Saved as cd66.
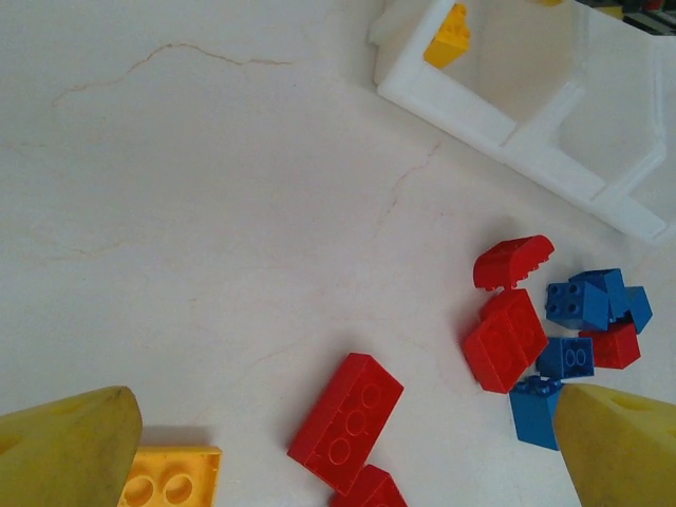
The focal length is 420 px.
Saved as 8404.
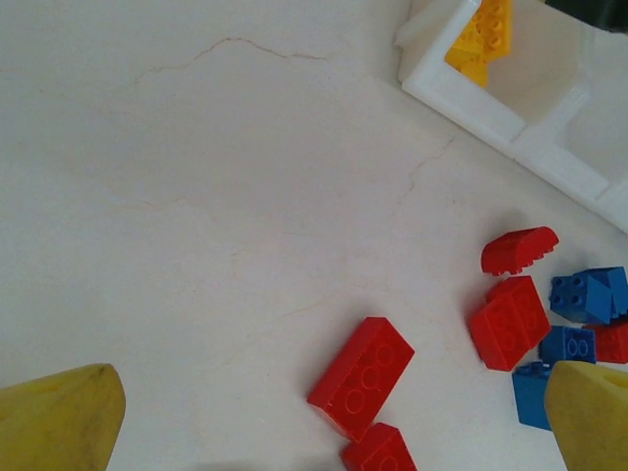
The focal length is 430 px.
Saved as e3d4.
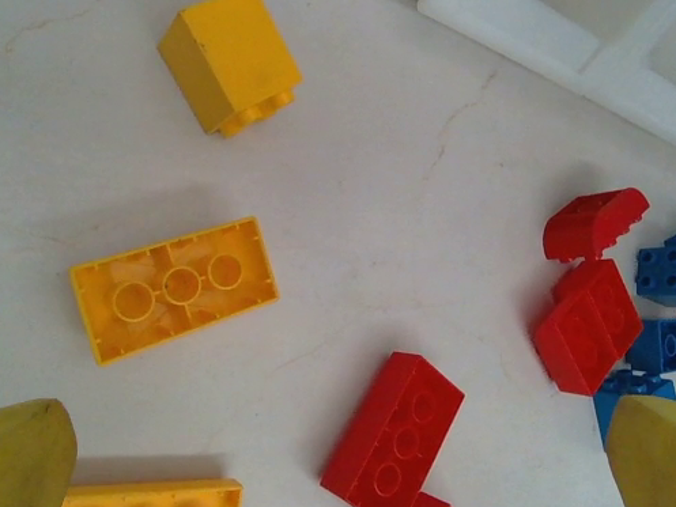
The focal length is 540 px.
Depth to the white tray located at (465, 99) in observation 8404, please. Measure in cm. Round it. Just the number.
29
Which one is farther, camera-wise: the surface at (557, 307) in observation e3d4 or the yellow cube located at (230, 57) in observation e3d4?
surface at (557, 307) in observation e3d4
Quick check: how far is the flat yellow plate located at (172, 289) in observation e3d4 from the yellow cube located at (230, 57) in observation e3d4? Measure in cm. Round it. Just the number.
8
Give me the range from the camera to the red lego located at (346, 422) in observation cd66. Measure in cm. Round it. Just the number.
21
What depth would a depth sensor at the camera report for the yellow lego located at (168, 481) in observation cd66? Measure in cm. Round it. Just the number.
17
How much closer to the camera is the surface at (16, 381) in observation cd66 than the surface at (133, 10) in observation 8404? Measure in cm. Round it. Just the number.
7
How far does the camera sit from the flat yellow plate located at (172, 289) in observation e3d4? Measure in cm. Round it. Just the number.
18
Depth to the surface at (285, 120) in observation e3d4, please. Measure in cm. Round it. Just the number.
22
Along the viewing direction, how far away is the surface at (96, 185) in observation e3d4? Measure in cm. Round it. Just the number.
18
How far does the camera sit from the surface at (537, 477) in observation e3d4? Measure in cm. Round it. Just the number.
29
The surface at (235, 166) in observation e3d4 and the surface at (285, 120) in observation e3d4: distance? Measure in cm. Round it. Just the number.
3
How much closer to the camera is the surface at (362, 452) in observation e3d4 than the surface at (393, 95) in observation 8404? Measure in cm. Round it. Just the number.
10
